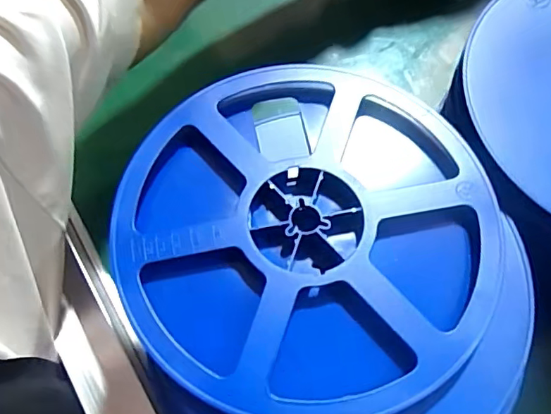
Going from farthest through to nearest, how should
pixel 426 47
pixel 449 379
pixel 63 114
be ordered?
1. pixel 426 47
2. pixel 63 114
3. pixel 449 379

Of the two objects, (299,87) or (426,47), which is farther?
(426,47)

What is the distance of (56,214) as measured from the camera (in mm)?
279

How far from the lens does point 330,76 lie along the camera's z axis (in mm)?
271

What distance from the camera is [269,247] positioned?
0.784ft

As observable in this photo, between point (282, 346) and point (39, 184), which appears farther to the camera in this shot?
point (39, 184)

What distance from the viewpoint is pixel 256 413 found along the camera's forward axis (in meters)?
0.203

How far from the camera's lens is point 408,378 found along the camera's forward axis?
20.6cm

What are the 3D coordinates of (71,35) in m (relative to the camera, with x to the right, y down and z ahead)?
(-0.099, -0.083, 0.252)

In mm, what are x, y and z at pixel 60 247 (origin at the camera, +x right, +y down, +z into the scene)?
(-122, 23, 292)

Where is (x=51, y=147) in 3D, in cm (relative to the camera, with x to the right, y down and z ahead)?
(-11.3, -3.0, 25.9)

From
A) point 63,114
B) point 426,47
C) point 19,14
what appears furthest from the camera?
point 426,47

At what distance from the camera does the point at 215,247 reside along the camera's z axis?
23.1cm

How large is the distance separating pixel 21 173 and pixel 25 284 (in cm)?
5.9

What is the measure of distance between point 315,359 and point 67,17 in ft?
0.640

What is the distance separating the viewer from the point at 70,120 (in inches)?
10.38

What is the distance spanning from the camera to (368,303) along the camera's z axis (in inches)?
8.57

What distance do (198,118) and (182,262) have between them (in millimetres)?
76

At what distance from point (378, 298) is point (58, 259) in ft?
0.607

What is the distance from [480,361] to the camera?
0.212 meters

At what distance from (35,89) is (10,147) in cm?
3.0

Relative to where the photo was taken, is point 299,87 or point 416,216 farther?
point 299,87

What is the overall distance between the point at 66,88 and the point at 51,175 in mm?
46
